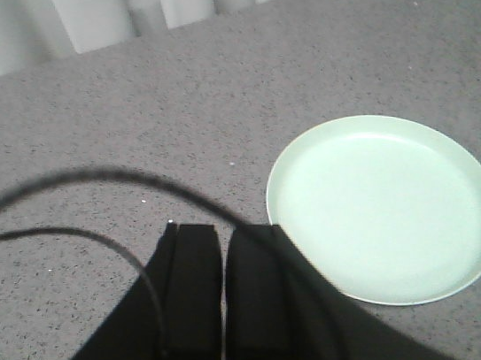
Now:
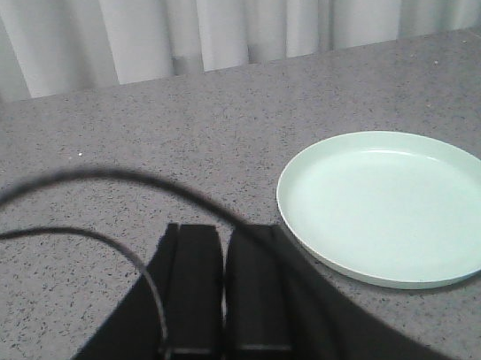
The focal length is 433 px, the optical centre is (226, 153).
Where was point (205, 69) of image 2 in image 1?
[169, 25]
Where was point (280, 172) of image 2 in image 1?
[268, 168]
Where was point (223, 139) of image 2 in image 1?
[202, 126]
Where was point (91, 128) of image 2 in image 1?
[58, 120]
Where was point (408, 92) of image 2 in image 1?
[389, 49]
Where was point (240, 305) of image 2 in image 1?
on the gripper
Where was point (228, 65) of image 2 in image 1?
[194, 19]
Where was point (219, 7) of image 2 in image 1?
out of view
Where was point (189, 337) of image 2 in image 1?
on the gripper
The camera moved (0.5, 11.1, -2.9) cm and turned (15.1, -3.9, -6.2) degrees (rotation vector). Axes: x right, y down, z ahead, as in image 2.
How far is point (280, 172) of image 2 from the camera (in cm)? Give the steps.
Same point in image 1: (268, 168)
Lens distortion: small
Corrected for the turn = (268, 168) rotated by (-15.1, 3.9, 6.2) degrees = (292, 293)
Disparity in y = 293 - 172 = 121 px
Pixels from centre = 293 - 153 = 140 px
Depth = (focal length * move down - pixels from centre * move ahead) / disparity = (433 * 11.1 - 140 * (-2.9)) / 121 = (4806.3 - (-406)) / 121 = 5212.3 / 121 = 43.1 cm
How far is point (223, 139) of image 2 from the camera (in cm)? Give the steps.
Same point in image 1: (202, 126)
Lens distortion: small
Corrected for the turn = (202, 126) rotated by (-15.1, 3.9, 6.2) degrees = (228, 240)
Disparity in y = 240 - 139 = 101 px
Pixels from centre = 240 - 153 = 87 px
Depth = (focal length * move down - pixels from centre * move ahead) / disparity = (433 * 11.1 - 87 * (-2.9)) / 101 = (4806.3 - (-252.3)) / 101 = 5058.6 / 101 = 50.1 cm
